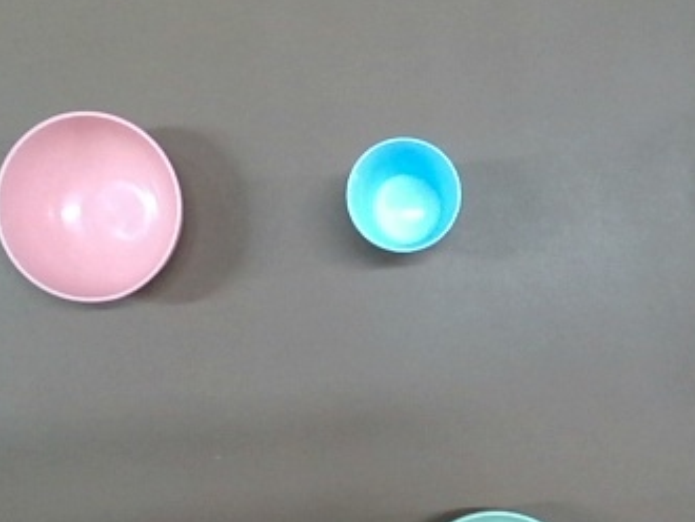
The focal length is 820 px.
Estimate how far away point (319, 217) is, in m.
0.625
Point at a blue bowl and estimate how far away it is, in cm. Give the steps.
Location: (403, 194)
Edge pixels: (346, 194), (460, 194)
Apparent span = 460 - 346 = 114 px
Actual span ≈ 8.2 cm
Distance = focal length * actual span / apparent span = 820 * 8.2 / 114 = 59.0 cm
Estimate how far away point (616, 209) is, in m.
0.621
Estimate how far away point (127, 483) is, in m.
0.642
